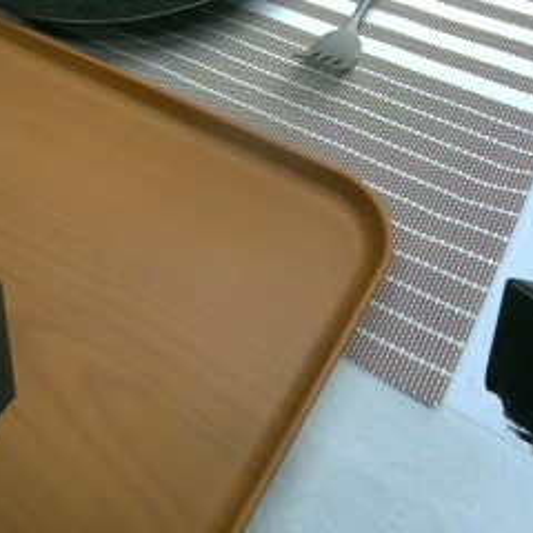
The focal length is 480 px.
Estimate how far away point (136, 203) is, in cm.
21.0
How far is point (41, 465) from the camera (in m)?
0.164
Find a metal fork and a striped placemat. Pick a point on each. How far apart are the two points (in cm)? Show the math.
Metal fork: pixel (334, 49), depth ~ 24.6 cm
Striped placemat: pixel (431, 121), depth ~ 22.6 cm
Gap in the image plane ~ 5.9 cm
Depth gap = 24.6 - 22.6 = 2.0 cm
Straight-line distance = sqrt(gap in the image plane**2 + depth gap**2) = sqrt(5.9**2 + 2.0**2) = 6.2 cm
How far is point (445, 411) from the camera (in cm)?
16.8
